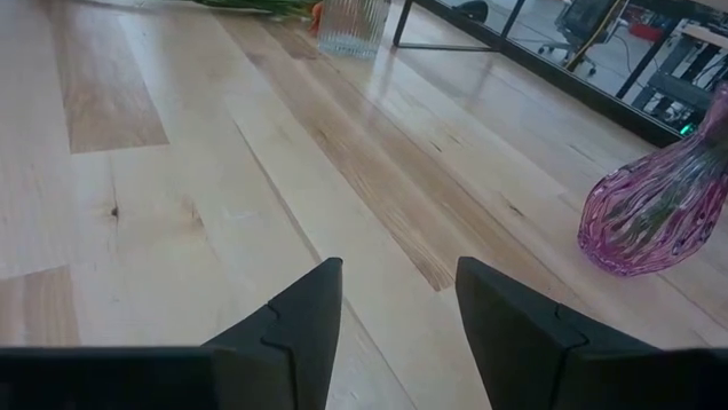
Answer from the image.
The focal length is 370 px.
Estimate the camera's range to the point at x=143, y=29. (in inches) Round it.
12 inches

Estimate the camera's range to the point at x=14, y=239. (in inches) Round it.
6 inches

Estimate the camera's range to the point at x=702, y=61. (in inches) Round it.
95 inches

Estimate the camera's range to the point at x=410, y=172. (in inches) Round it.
10 inches

